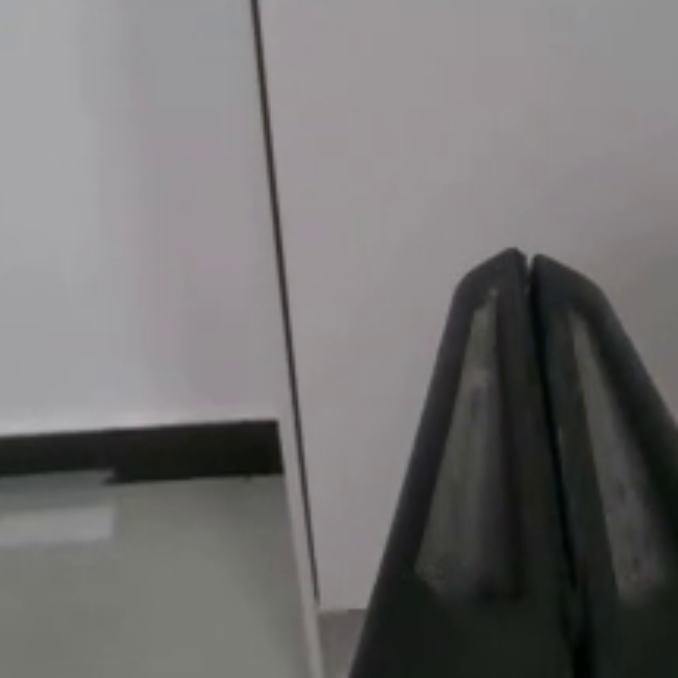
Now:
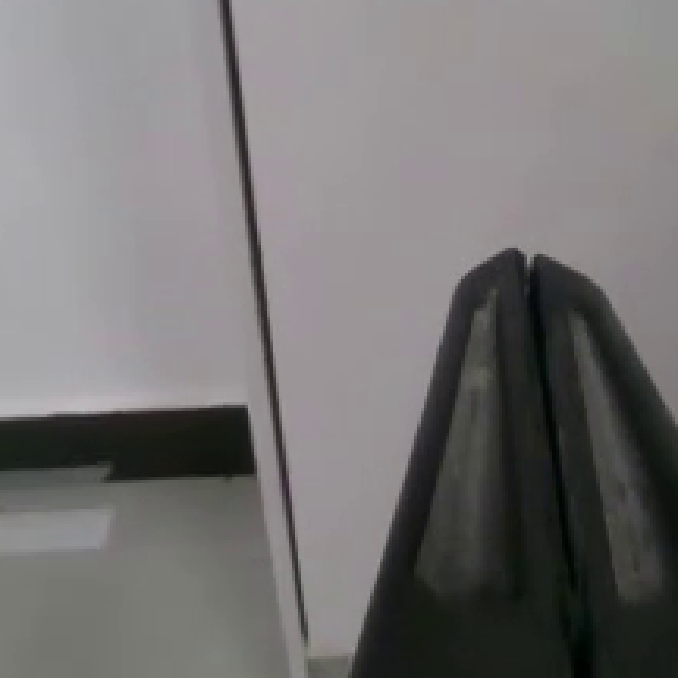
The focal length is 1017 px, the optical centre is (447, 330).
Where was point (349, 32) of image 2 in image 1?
[370, 209]
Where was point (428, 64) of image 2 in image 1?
[415, 224]
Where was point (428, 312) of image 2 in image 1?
[415, 366]
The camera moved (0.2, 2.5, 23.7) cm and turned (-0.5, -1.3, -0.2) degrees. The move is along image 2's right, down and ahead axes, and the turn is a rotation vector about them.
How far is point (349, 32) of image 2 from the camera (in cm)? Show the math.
Match in image 1: (370, 209)
Lens distortion: small
Corrected for the turn = (370, 209) rotated by (0.5, 1.3, 0.2) degrees = (394, 200)
Shift in y = 200 - 32 = 168 px
Pixels from centre = 200 - 330 = -130 px
Depth = (focal length * move down - pixels from centre * move ahead) / shift = (1017 * 2.5 - (-130) * 23.7) / 168 = (2542.5 - (-3081)) / 168 = 5623.5 / 168 = 33.5 cm
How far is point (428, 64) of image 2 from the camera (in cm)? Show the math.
Match in image 1: (415, 224)
Lens distortion: small
Corrected for the turn = (415, 224) rotated by (0.5, 1.3, 0.2) degrees = (438, 215)
Shift in y = 215 - 64 = 151 px
Pixels from centre = 215 - 330 = -115 px
Depth = (focal length * move down - pixels from centre * move ahead) / shift = (1017 * 2.5 - (-115) * 23.7) / 151 = (2542.5 - (-2725.5)) / 151 = 5268 / 151 = 34.9 cm
